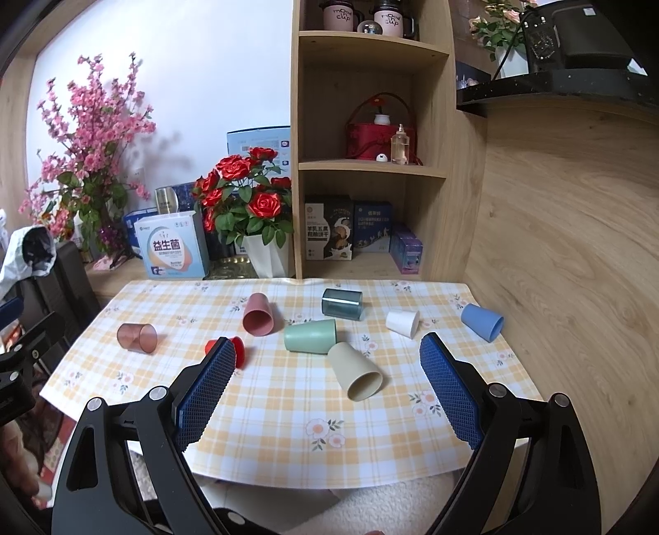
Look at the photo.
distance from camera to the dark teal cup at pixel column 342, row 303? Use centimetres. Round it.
I'd estimate 60 cm.
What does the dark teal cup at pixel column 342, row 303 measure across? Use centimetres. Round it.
About 10 cm, judging by the image.
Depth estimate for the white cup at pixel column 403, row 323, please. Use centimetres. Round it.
Around 54 cm.
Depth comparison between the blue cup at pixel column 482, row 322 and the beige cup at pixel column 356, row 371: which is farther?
The blue cup.
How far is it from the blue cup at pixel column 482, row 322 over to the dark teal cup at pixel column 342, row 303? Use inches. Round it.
I'd say 14 in.
